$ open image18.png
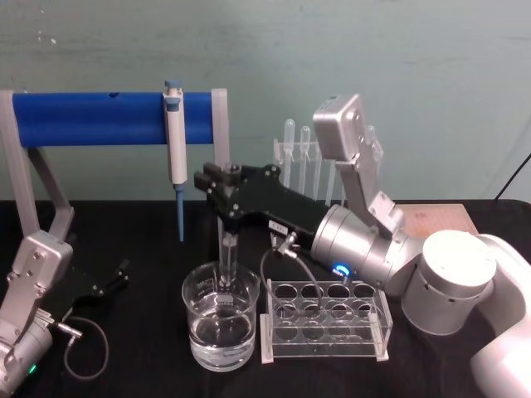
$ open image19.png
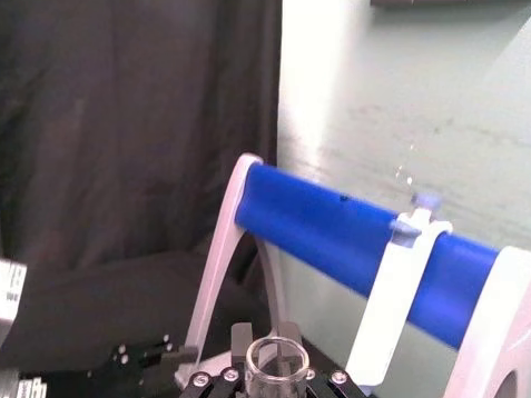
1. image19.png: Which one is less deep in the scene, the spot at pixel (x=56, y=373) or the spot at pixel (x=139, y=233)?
the spot at pixel (x=56, y=373)
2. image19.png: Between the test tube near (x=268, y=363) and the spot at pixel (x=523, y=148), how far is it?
24.9 inches
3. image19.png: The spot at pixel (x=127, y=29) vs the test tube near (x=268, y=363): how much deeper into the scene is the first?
21.3 inches
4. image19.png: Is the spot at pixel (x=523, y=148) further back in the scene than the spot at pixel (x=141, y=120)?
no
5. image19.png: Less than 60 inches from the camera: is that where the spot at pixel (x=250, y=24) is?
yes
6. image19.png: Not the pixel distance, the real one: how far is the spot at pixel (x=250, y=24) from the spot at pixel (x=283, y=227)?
20.5 inches
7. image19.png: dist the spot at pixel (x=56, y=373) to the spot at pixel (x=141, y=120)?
19.2 inches
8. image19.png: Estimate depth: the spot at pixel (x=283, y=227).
16.9 inches
